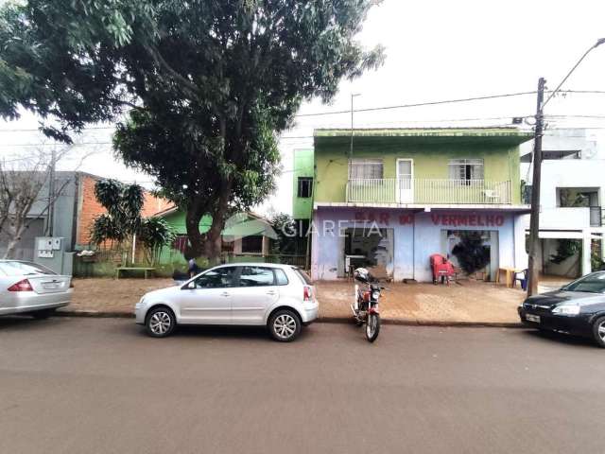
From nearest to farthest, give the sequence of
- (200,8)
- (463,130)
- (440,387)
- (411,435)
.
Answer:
(411,435), (440,387), (200,8), (463,130)

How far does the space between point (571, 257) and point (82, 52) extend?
21.7 metres

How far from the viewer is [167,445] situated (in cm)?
271

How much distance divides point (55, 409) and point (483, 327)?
7873mm

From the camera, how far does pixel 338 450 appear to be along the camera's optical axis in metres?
2.68

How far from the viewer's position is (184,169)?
8.97m

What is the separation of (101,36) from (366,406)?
6.48 meters

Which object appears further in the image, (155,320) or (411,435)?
(155,320)

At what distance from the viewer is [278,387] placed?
395 cm

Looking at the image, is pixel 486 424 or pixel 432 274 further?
pixel 432 274

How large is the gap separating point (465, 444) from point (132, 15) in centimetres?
667

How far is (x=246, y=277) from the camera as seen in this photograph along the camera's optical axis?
20.9ft

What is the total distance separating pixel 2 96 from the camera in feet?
17.9

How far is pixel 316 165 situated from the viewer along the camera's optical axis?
14.3 meters

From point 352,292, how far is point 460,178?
7252 mm

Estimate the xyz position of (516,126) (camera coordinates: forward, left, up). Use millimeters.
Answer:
(12938, -8243, 3876)

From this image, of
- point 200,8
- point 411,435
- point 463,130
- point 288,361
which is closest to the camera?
point 411,435

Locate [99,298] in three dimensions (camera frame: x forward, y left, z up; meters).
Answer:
(9.62, 5.81, -2.04)

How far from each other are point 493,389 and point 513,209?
10931 mm

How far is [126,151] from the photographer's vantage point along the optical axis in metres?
8.77

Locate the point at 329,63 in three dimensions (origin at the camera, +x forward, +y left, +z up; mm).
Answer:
(6906, -554, 3351)

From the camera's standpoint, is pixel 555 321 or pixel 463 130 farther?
pixel 463 130

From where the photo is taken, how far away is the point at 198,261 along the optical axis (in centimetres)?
940
